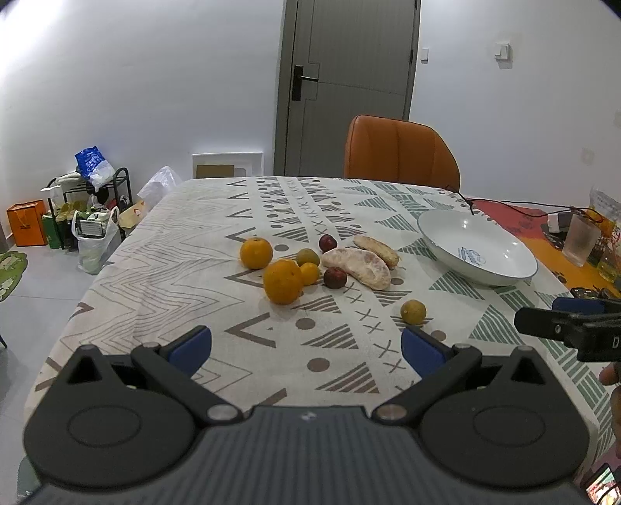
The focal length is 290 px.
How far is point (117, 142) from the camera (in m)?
1.462
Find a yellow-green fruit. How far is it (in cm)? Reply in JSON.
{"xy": [412, 311], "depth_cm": 26.2}
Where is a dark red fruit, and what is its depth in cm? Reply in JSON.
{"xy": [335, 277], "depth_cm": 30.9}
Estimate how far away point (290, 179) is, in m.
0.628
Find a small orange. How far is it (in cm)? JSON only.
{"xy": [255, 253], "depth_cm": 32.1}
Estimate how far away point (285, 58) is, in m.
1.411
